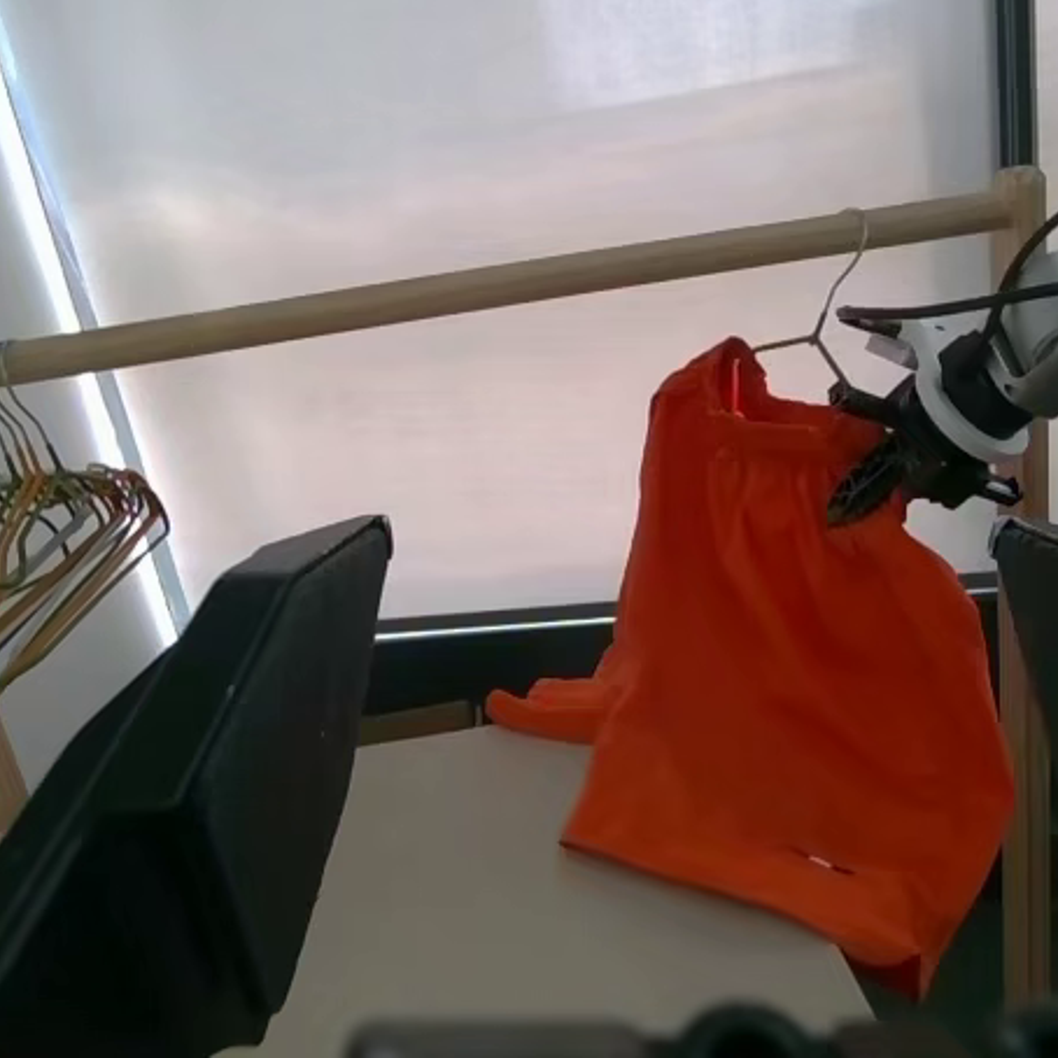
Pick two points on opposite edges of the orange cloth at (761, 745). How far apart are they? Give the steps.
Actual size ≈ 24.5 cm
Endpoints: (686, 883), (896, 498)
Size in the image = √((896 - 686)² + (883 - 498)²) = 439 px
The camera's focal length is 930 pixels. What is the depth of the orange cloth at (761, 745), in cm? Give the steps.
Depth = focal length × actual size / size in the image = 930 × 24.5 / 439 = 51.9 cm
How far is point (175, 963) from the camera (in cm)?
6.6
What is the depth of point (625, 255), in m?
0.601
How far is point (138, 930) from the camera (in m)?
0.063
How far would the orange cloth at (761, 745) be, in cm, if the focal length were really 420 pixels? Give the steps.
Depth = focal length × actual size / size in the image = 420 × 24.5 / 439 = 23.4 cm
